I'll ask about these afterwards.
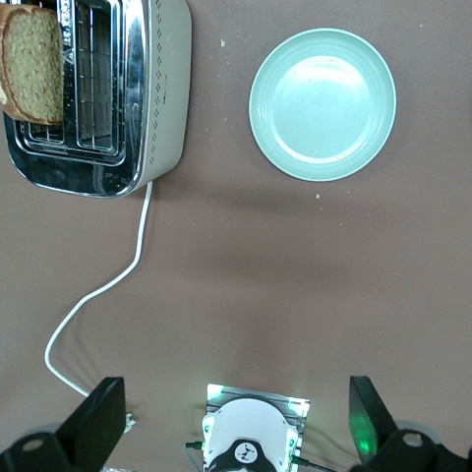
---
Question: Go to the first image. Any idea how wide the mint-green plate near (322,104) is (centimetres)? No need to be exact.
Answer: 20

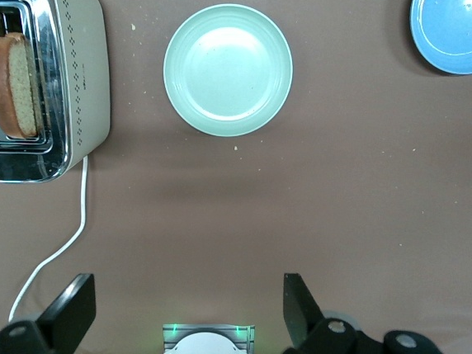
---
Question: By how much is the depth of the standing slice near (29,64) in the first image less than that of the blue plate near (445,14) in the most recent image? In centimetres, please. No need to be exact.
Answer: 12

